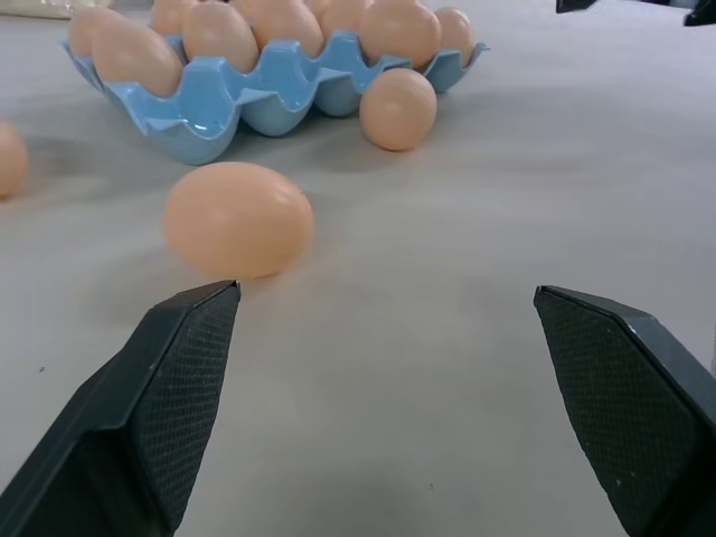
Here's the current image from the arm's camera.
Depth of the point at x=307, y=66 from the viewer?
I'd estimate 9.7 in.

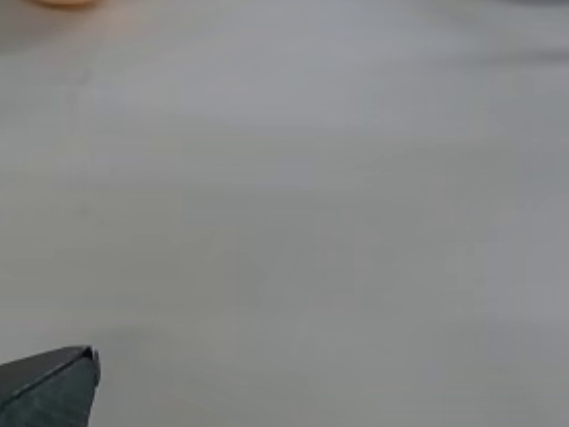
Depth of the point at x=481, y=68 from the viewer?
I'd estimate 9.1 in.

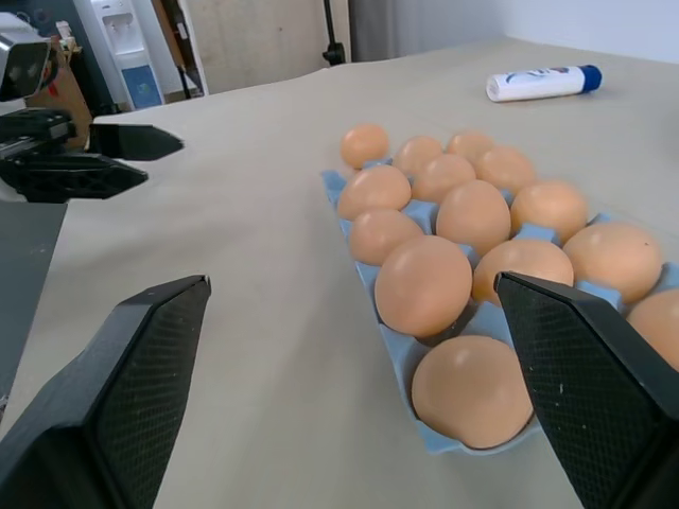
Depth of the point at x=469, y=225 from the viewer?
I'd estimate 9.0 in.

